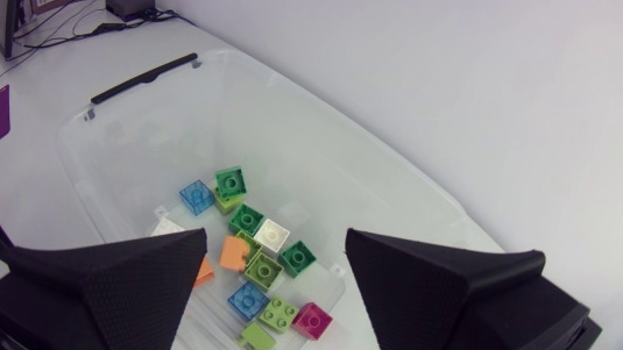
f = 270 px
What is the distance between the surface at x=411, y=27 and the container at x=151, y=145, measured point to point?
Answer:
approx 40.5 cm
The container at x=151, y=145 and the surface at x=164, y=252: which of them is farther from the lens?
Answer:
It's the container at x=151, y=145.
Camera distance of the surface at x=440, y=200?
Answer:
About 19.1 cm from the camera.
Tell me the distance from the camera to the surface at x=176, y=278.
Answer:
7.5 cm.
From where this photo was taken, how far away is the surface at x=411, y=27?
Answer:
Depth: 35.8 cm.
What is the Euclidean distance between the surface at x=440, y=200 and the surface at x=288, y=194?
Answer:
About 15.9 cm, straight-line.
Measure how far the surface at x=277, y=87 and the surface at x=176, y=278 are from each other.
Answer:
Roughly 18.8 cm.
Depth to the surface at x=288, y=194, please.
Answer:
28.6 cm or so.
